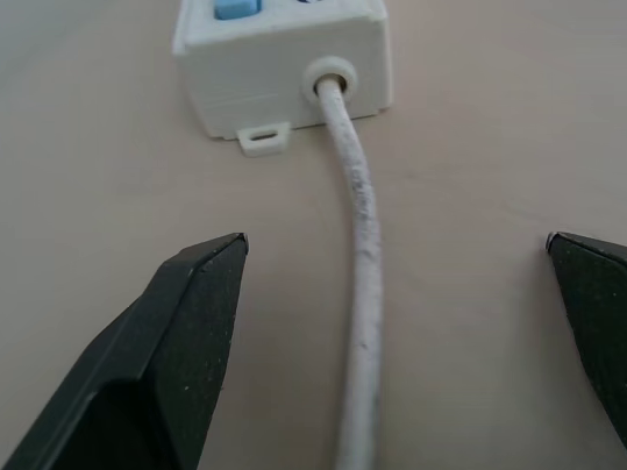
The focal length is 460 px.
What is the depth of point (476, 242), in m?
0.100
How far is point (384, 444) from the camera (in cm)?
7.5
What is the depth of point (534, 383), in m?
0.082
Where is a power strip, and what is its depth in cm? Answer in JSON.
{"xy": [284, 11], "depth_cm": 10.7}
